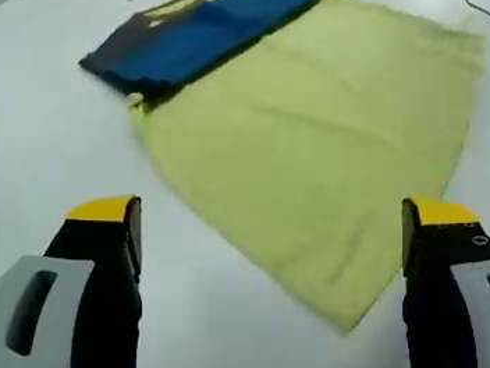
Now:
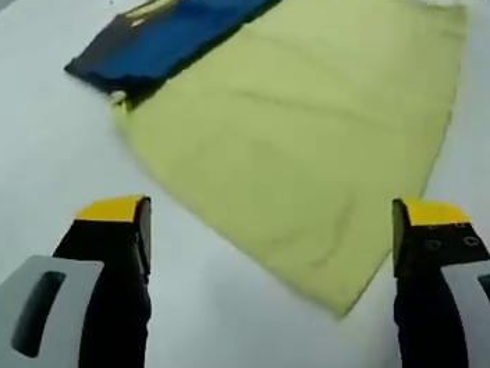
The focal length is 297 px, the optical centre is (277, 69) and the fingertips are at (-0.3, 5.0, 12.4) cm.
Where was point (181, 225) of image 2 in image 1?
[191, 231]
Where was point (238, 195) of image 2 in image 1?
[252, 207]
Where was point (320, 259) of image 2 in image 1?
[329, 276]
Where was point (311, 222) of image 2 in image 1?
[321, 238]
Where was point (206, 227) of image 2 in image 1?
[218, 236]
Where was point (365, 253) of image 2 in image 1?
[375, 271]
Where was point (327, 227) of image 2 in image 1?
[338, 245]
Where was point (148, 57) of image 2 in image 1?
[167, 61]
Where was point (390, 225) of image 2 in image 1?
[400, 225]
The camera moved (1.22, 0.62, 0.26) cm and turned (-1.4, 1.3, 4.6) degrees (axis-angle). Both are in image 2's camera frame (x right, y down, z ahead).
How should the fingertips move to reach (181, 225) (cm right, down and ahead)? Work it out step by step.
Same point in image 1: (191, 231)
Lens distortion: too large to triangulate
Depth by eye ≈ 16.4 cm
Right of the camera ≈ -6.1 cm
Down from the camera ≈ 10.0 cm
From the fingertips = (right, down, depth) - fingertips = (-6.1, 10.0, 16.4) - (-0.3, 5.0, 12.4) = (-5.8, 5.0, 4.0) cm
Would the fingertips close on that exact spot? no
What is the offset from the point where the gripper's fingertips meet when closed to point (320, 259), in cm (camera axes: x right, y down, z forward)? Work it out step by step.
Same point in image 1: (329, 276)
Lens distortion: too large to triangulate
Depth by eye ≈ 14.1 cm
Right of the camera ≈ 2.4 cm
Down from the camera ≈ 10.7 cm
From the fingertips = (right, down, depth) - fingertips = (2.4, 10.7, 14.1) - (-0.3, 5.0, 12.4) = (2.7, 5.7, 1.7) cm
Would the fingertips close on that exact spot? no
